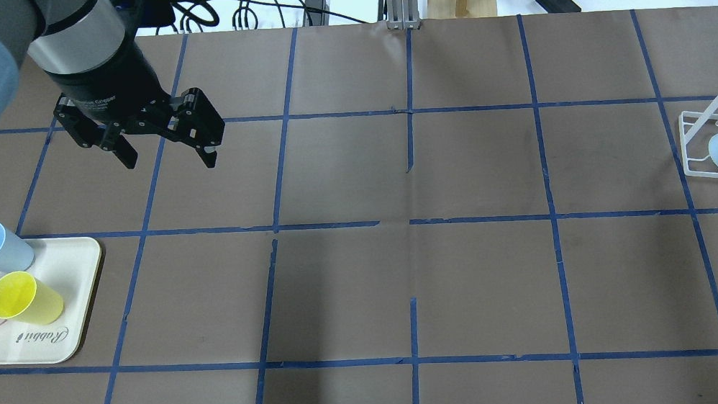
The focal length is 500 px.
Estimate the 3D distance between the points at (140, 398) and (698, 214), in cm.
96.5
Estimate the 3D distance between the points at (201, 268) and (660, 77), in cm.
93.4
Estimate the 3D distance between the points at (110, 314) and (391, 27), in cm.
76.4
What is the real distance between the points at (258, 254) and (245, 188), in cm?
14.2
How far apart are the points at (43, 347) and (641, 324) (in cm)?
96.8
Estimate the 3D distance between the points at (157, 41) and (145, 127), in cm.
74.8
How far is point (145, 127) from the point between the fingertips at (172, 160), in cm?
8.7
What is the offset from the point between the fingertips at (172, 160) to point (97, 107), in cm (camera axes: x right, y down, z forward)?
-0.3, -2.7, -13.6
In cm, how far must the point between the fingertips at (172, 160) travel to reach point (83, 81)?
16.2
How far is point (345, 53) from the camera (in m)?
1.049
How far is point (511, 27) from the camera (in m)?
1.053
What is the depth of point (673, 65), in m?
0.990
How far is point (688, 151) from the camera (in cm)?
90.4
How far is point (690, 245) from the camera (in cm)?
83.7
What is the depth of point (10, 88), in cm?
29.8
